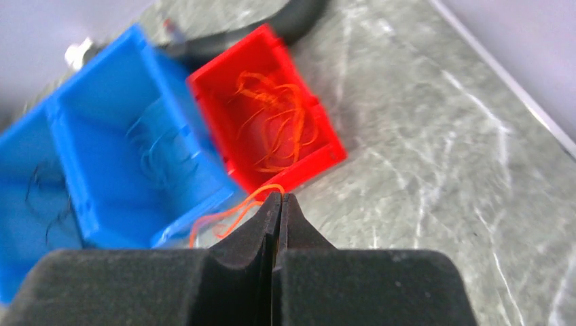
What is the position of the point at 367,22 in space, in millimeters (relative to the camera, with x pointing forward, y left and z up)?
(396, -101, 187)

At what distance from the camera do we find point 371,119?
0.367 meters

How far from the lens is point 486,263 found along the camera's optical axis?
0.302 metres

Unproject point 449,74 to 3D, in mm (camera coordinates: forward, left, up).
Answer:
(352, -188, 105)

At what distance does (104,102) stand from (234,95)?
7.35 inches

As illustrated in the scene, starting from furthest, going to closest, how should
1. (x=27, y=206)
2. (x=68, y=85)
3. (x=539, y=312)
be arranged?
(x=27, y=206)
(x=68, y=85)
(x=539, y=312)

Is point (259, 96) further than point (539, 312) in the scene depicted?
Yes

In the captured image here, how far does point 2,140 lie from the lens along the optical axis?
0.387 metres

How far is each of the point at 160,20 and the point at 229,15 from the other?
0.447 ft

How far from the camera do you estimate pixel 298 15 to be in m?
0.390

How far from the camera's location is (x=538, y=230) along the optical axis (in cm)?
29.5

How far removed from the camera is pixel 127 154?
428mm

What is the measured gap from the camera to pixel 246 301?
2.09 inches

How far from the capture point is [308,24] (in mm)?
398

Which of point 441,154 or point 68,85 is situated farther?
point 68,85

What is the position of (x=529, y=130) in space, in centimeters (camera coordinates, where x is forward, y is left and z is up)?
(31.6, -25.6, 3.4)

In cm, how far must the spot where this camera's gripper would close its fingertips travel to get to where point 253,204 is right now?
24.5

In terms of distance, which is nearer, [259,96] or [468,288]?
[468,288]

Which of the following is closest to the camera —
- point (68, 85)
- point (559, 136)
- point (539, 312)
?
point (539, 312)

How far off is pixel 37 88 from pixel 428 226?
2.327 feet

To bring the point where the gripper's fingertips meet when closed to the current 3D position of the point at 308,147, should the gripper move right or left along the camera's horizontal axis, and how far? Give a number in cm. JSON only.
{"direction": "right", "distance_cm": 2.5}

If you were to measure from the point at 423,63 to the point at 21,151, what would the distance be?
55.7cm

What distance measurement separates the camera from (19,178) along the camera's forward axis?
16.90 inches

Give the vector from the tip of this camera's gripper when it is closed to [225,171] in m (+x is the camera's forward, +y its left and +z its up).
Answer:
(0.174, 0.068, 0.008)

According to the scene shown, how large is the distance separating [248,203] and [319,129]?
0.442 feet

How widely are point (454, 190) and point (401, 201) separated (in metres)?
0.058

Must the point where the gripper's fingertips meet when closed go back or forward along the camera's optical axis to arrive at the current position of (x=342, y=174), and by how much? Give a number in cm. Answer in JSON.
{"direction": "forward", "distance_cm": 21.4}
